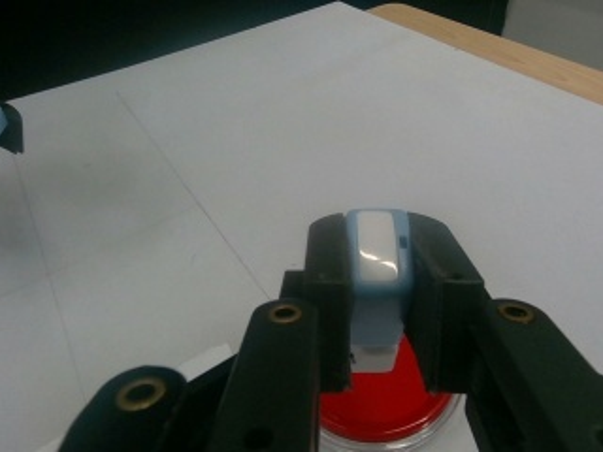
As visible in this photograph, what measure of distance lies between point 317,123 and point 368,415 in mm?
230

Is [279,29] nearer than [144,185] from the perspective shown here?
No

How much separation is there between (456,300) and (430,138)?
0.250m

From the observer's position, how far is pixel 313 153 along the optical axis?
299 millimetres

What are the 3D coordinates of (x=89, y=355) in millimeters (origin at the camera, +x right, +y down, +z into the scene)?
(-101, 62, 205)

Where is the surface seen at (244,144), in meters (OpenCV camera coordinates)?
(-0.043, -0.062, 0.316)

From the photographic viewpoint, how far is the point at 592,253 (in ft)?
0.683

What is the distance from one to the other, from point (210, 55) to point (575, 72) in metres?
0.369

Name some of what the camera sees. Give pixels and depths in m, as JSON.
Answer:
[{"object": "red dish", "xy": [392, 403], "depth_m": 0.157}]

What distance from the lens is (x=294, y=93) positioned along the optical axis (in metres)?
0.363

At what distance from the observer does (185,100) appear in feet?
1.222

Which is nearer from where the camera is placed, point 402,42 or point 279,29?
point 402,42

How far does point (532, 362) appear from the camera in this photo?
0.173 ft

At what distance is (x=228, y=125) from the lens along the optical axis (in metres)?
0.338

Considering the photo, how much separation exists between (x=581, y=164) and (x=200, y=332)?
260mm

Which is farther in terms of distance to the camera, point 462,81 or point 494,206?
point 462,81

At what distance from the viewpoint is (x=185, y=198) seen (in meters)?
0.279

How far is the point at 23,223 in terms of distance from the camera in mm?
280
